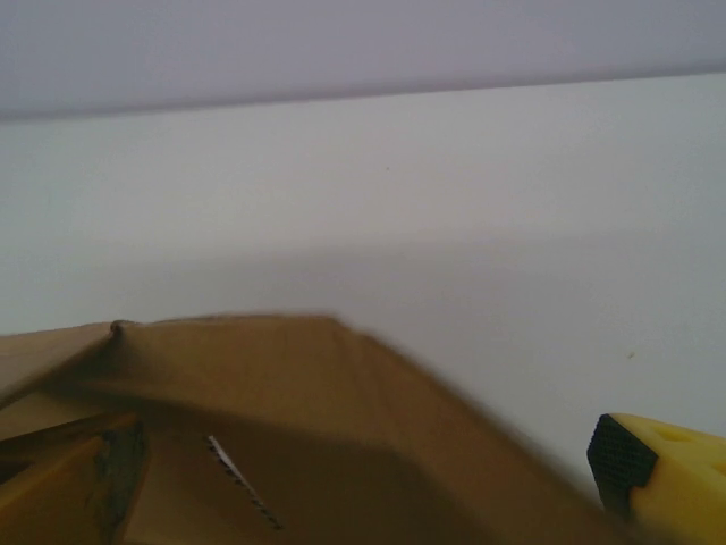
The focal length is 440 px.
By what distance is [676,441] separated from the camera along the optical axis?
0.078 metres

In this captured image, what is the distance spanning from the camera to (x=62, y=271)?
37.4cm

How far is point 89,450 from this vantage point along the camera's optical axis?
0.077m

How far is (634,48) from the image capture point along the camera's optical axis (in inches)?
15.07

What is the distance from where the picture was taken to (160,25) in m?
0.423

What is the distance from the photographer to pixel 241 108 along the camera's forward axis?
479 mm

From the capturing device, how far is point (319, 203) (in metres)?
0.370

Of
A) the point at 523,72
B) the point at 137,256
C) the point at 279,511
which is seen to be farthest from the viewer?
the point at 523,72

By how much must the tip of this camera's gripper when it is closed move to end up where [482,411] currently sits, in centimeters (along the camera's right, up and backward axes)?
(6.5, -4.3, -15.4)

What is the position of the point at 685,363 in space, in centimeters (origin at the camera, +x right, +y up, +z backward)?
(17.8, -5.1, -24.4)

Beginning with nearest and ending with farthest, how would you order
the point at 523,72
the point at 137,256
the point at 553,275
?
the point at 553,275, the point at 137,256, the point at 523,72

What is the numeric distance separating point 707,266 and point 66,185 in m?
0.556

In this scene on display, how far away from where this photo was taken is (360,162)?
15.42 inches

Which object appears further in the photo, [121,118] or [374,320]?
[121,118]

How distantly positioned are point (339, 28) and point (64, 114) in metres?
0.361

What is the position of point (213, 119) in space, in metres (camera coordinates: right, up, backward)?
(-0.163, 0.163, -0.474)

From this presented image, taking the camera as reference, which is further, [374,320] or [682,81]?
[682,81]

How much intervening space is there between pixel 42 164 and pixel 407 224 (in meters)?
0.420

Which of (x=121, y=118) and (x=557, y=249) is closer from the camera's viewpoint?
(x=557, y=249)

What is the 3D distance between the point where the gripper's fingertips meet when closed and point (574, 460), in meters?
0.180

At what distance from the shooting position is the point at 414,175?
0.370 m

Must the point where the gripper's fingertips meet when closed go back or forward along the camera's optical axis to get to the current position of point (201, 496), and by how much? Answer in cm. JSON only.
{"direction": "forward", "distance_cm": 15.1}

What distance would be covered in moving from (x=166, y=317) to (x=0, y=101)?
415mm

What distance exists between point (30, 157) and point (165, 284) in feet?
0.986

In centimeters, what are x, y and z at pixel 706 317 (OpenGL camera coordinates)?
(20.0, -2.7, -25.7)

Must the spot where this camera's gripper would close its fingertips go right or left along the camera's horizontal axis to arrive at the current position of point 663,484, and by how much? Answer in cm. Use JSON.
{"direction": "right", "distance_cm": 4.8}

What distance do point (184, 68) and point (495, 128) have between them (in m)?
0.321
